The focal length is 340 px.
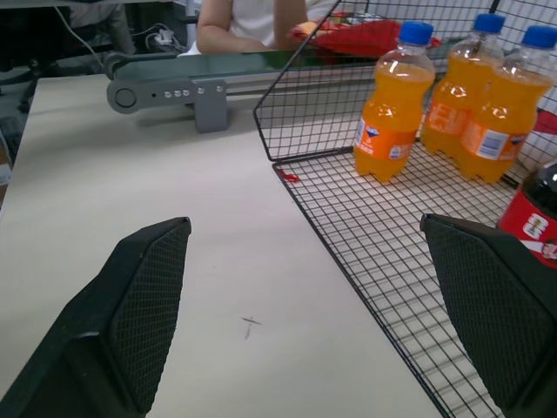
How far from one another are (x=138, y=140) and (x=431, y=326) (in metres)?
0.38

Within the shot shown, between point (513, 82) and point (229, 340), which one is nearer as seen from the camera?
point (229, 340)

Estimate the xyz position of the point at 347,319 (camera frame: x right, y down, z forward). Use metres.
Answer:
(0.053, 0.081, 0.251)

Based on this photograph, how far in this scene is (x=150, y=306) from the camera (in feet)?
0.23

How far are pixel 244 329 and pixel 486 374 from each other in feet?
0.61

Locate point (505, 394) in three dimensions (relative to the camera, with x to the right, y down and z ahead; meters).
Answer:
(0.046, 0.037, 0.068)

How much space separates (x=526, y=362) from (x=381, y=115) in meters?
0.32

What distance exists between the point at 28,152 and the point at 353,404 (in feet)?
1.43

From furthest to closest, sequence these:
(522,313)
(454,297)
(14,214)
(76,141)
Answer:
(76,141), (14,214), (454,297), (522,313)

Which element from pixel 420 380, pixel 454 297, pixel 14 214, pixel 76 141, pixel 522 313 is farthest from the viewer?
pixel 76 141

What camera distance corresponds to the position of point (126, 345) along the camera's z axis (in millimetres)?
60

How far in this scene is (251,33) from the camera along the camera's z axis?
0.92m

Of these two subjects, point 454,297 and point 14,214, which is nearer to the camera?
point 454,297

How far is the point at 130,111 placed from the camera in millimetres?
403

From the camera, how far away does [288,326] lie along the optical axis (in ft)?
0.80

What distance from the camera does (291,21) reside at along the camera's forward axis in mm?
839

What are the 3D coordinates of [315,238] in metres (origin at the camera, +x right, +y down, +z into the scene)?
(0.037, 0.027, 0.315)

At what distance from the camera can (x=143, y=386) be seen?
0.218ft

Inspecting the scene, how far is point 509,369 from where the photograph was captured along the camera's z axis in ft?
0.22

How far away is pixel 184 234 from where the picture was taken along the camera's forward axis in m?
0.09

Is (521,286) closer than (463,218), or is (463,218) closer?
(521,286)

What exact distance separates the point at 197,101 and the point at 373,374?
1.172 ft
